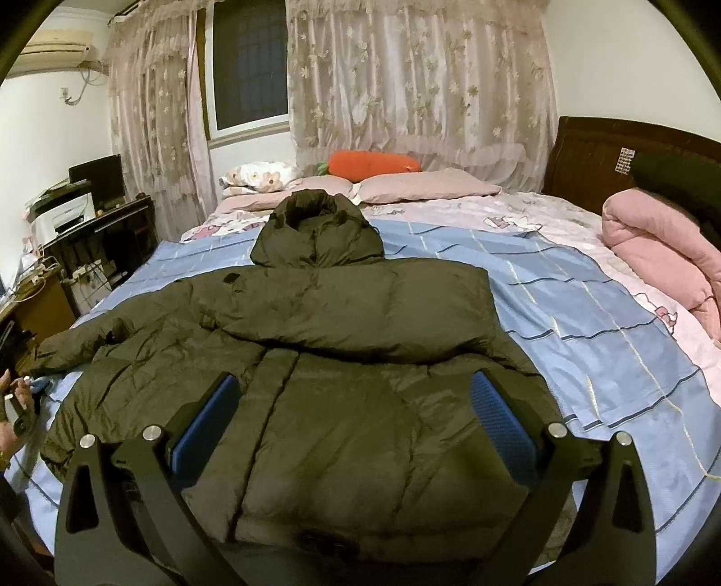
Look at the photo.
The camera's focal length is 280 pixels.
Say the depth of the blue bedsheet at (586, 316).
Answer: around 355 millimetres
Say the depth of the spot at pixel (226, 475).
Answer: around 169 millimetres
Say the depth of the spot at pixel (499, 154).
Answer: around 1341 millimetres
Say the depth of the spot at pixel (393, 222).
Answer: around 795 millimetres
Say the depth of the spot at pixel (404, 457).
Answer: around 181 millimetres
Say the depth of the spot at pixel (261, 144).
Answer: around 1408 millimetres
